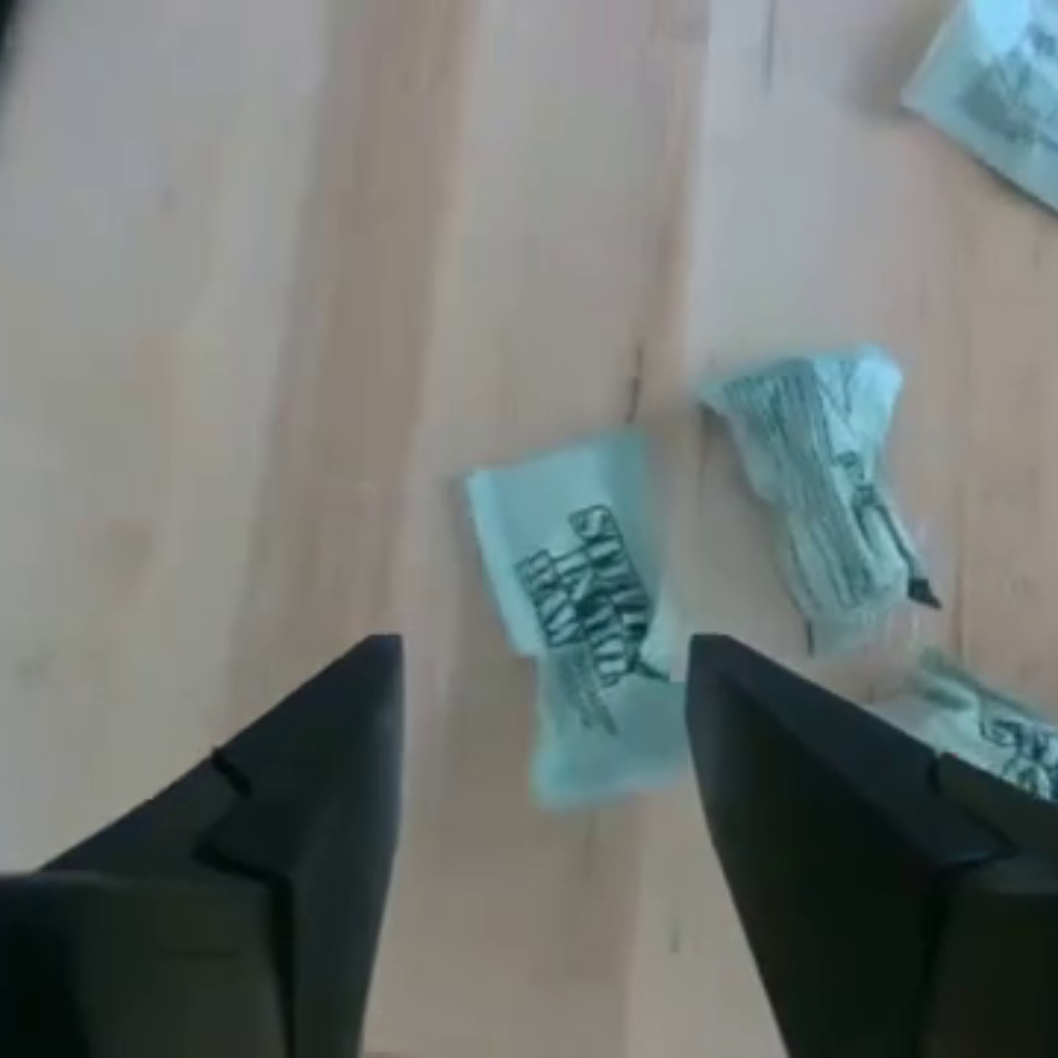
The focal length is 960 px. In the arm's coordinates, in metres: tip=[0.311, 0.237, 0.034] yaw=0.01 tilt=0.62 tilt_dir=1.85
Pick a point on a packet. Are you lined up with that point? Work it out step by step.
Packet: pixel (556, 504)
Spot straight below the gripper: (596, 705)
Gap right in the picture ≈ -0.006 m
Gap up in the picture ≈ 0.032 m
Picture right, in the arm's axes = (cos(yaw), sin(yaw)) = (cos(0.01), sin(0.01)) = (1.000, 0.010)
Picture up, in the arm's axes = (-sin(yaw), cos(yaw)) = (-0.010, 1.000)
Move = gap right × picture right + gap up × picture up = -0.006 × (1.000, 0.010) + 0.032 × (-0.010, 1.000) = (-0.006, 0.032) m
Goal = tip + move = (0.311, 0.237) + (-0.006, 0.032) = (0.305, 0.269) m
Length of the move = √((-0.006)² + 0.032²) = 0.033 m
Lined up (within 0.02 m)? 0.033 ≥ 0.02, so no
